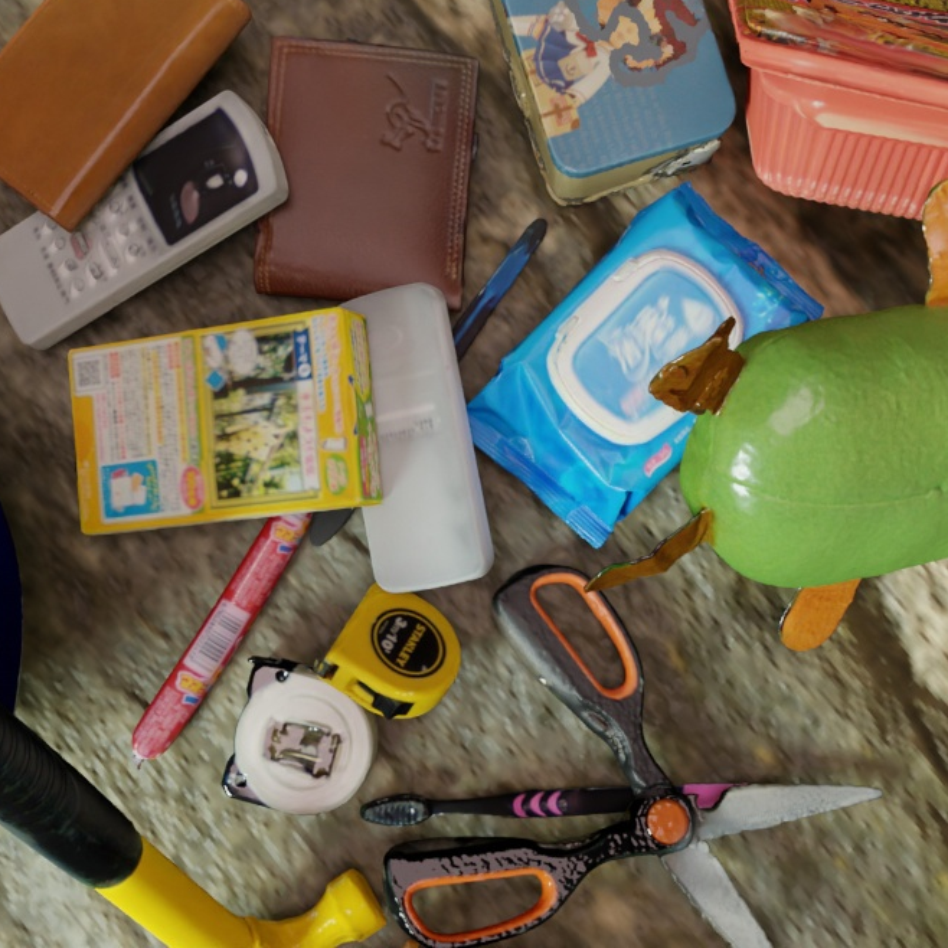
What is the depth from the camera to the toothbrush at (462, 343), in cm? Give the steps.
Edge pixels: (547, 223), (312, 543)
Real size parallel to the image plane ≈ 18.7 cm
Apparent size = √((547 - 312)² + (543 - 223)²) = 397 px
Focal length ≈ 1320 px
Depth = focal length · real size / apparent size = 1320 · 18.7 / 397 = 62.2 cm
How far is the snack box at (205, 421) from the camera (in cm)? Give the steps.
Edge pixels: (73, 437), (373, 405)
Real size parallel to the image plane ≈ 13.6 cm
Apparent size = √((373 - 73)² + (437 - 405)²) = 302 px
Depth = focal length · real size / apparent size = 1320 · 13.6 / 302 = 59.4 cm
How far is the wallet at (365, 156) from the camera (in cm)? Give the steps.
Edge pixels: (370, 44), (349, 300)
Real size parallel to the image plane ≈ 12.1 cm
Apparent size = √((370 - 349)² + (300 - 44)²) = 257 px
Depth = focal length · real size / apparent size = 1320 · 12.1 / 257 = 62.1 cm
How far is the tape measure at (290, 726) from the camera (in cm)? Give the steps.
Edge pixels: (305, 667), (271, 809)
Real size parallel to the image plane ≈ 6.6 cm
Apparent size = √((305 - 271)² + (809 - 667)²) = 146 px
Depth = focal length · real size / apparent size = 1320 · 6.6 / 146 = 59.7 cm
